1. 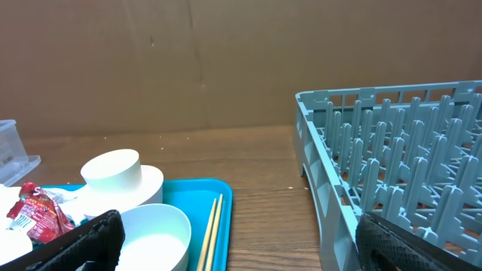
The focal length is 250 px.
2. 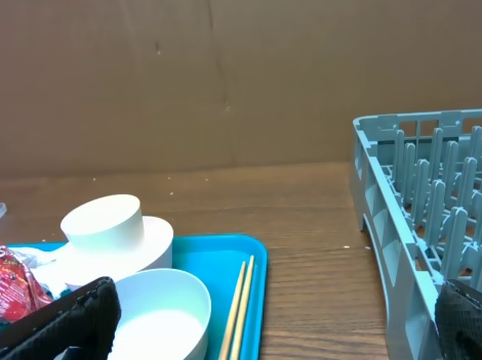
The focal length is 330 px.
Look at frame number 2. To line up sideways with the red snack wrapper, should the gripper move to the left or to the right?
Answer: left
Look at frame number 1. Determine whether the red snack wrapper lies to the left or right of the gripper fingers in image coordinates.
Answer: left
